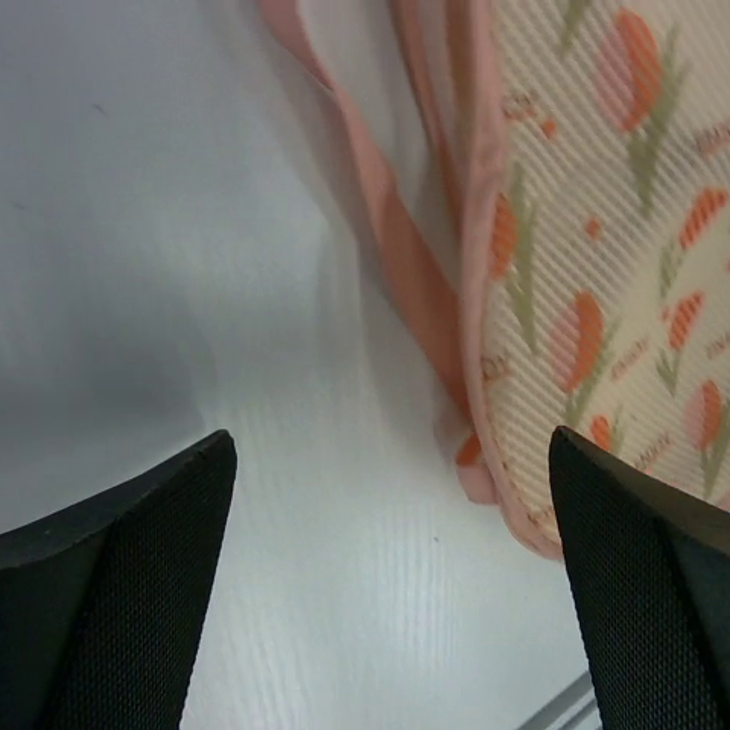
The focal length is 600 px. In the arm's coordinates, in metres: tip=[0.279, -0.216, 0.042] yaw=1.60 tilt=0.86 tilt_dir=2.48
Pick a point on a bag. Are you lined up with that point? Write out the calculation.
Bag: at (644, 259)
Spot straight below the gripper: (312, 404)
Offset right in the picture ≈ 0.100 m
Offset up in the picture ≈ 0.040 m
Picture right, in the arm's axes = (cos(yaw), sin(yaw)) = (cos(1.60), sin(1.60)) = (-0.029, 1.000)
Picture up, in the arm's axes = (-sin(yaw), cos(yaw)) = (-1.000, -0.029)
Move = offset right · picture right + offset up · picture up = 0.100 · (-0.029, 1.000) + 0.040 · (-1.000, -0.029) = (-0.043, 0.099) m
Goal = tip + move = (0.279, -0.216) + (-0.043, 0.099) = (0.236, -0.117) m
Length of the move = √((-0.043)² + 0.099²) = 0.108 m
Lined up (within 0.02 m)? 0.108 ≥ 0.02, so no
